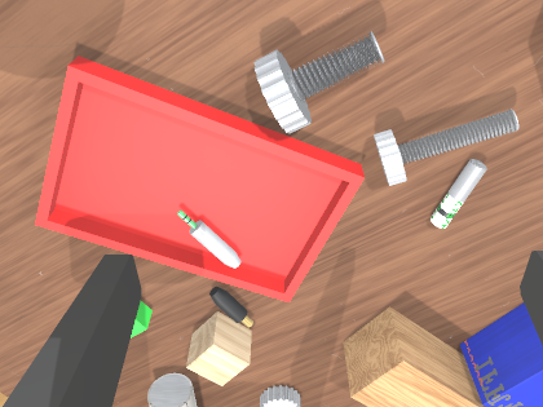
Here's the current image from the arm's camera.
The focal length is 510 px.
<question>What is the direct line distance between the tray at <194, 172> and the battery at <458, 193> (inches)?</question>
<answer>About 5.9 inches.</answer>
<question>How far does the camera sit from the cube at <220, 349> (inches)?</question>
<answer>Close to 13.0 inches.</answer>
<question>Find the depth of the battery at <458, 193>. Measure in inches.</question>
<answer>The camera is 11.2 inches from the battery at <458, 193>.</answer>
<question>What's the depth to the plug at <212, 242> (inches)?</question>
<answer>The plug at <212, 242> sits about 11.9 inches away.</answer>
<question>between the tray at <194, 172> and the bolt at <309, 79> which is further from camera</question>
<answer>That's the tray.</answer>
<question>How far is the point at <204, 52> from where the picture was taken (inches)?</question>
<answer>The point at <204, 52> sits about 9.9 inches away.</answer>
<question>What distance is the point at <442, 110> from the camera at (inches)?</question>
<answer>Depth: 10.5 inches.</answer>
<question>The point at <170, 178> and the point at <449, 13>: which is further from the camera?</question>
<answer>The point at <170, 178> is farther.</answer>
